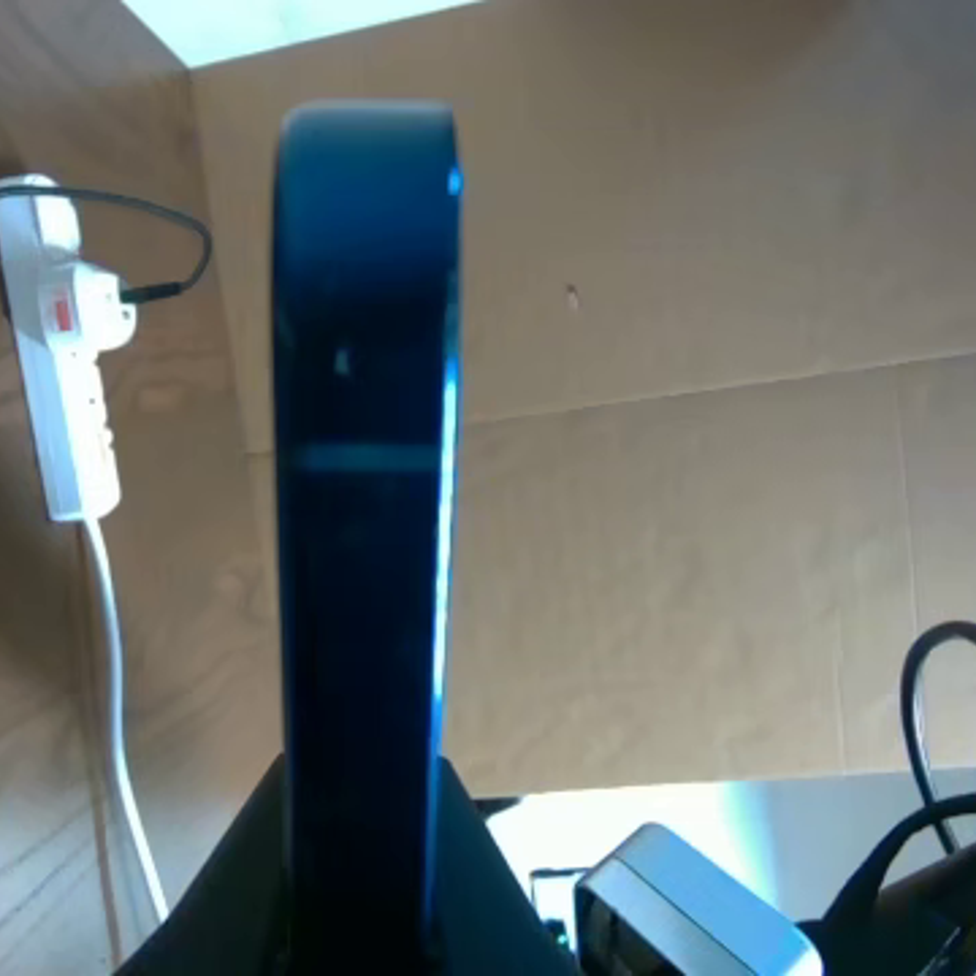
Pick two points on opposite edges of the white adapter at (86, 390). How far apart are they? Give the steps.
True span ~ 19.3 cm
Edge pixels: (51, 198), (109, 510)
Apparent span = sqrt((109 - 51)**2 + (510 - 198)**2) = 317 px
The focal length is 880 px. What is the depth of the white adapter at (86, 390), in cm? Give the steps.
Distance from the camera = focal length * true span / apparent span = 880 * 19.3 / 317 = 53.6 cm
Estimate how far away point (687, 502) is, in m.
0.891
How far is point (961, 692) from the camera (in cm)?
85.4
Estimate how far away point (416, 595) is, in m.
0.058
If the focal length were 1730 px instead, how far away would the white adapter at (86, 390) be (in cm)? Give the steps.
Distance from the camera = focal length * true span / apparent span = 1730 * 19.3 / 317 = 105.3 cm
